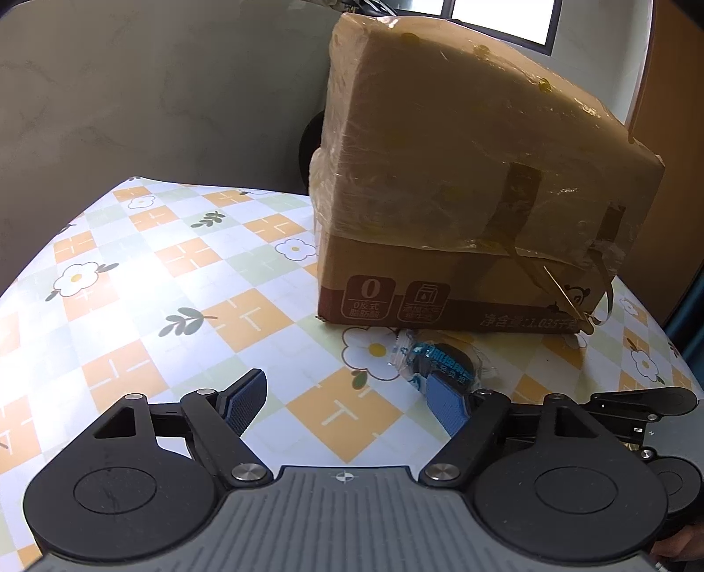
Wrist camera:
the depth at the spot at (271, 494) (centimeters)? 5.3 centimeters
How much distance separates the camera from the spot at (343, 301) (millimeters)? 252 millimeters
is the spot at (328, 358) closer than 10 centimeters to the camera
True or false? false
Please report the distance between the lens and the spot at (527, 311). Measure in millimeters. 275 millimeters
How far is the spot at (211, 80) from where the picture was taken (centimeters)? 91.5 centimeters
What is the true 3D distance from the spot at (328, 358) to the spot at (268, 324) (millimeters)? 58 millimeters
